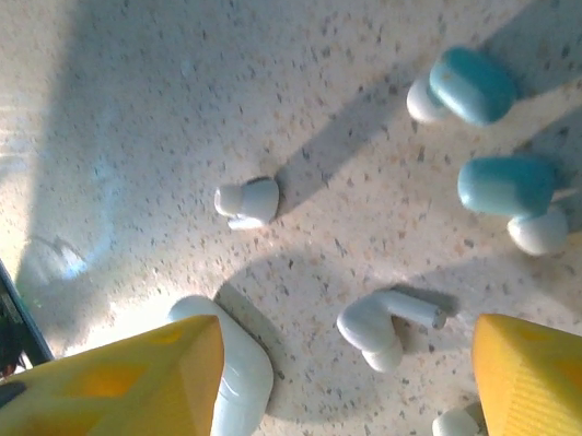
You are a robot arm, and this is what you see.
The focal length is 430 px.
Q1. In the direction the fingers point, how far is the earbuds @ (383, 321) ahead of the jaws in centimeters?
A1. about 2.6 cm

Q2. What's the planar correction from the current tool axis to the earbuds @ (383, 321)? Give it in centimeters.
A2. 1.1 cm right, 2.2 cm down

